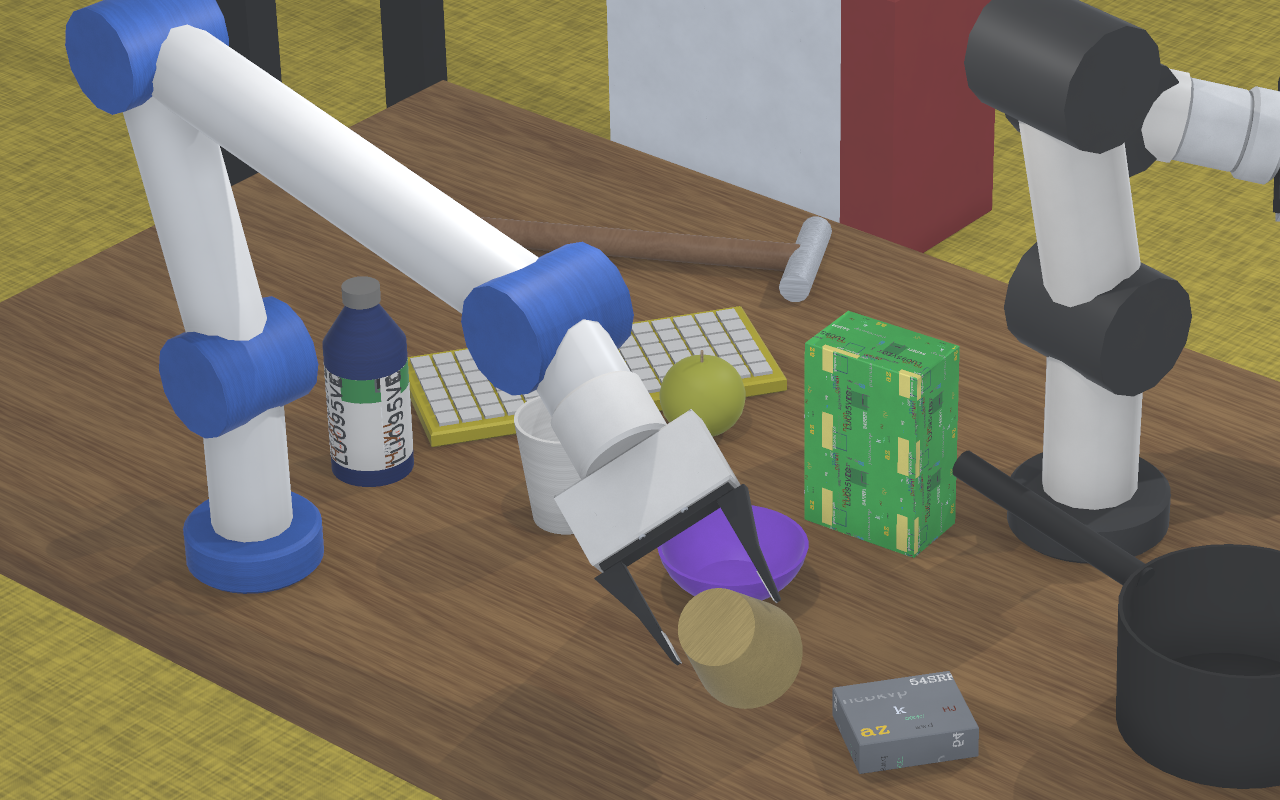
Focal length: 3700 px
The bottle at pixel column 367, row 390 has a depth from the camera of 2.90 m.
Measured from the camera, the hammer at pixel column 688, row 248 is 3.24 m away.
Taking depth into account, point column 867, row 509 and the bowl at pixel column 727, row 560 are 0.12 m apart.
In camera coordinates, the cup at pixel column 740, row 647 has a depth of 2.40 m.
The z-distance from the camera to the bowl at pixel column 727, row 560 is 2.84 m.
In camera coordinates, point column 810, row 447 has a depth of 2.85 m.
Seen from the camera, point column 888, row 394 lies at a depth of 2.78 m.
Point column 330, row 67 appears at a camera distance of 5.36 m.
